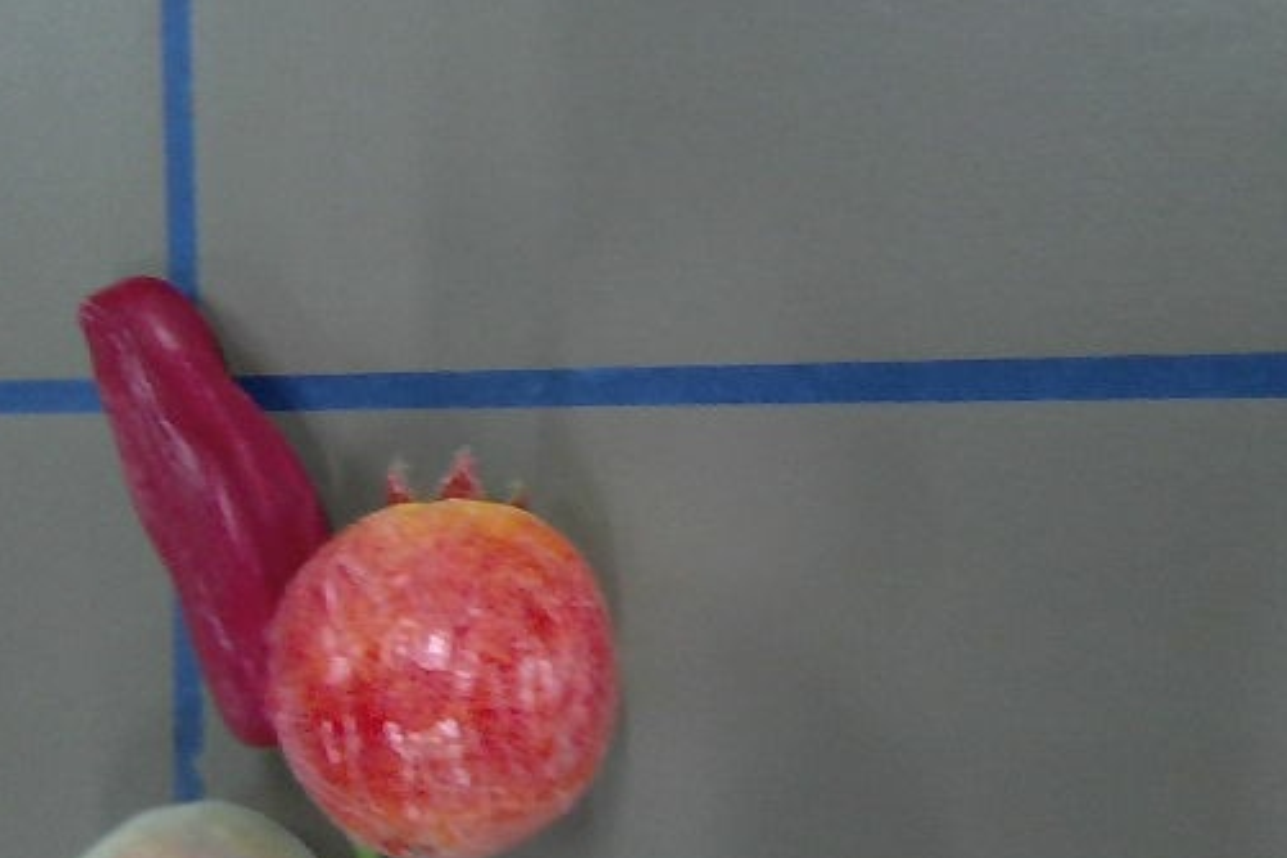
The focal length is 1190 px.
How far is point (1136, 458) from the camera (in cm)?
26.9
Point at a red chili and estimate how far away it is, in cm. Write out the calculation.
Pixel: (229, 507)
Opposite edges: (148, 532), (304, 468)
Size in the image = √((304 - 148)² + (532 - 468)²) = 169 px
Real size ≈ 4.2 cm
Distance from the camera = focal length · real size / size in the image = 1190 · 4.2 / 169 = 29.6 cm
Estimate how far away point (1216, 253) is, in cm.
26.5
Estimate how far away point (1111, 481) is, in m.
0.27
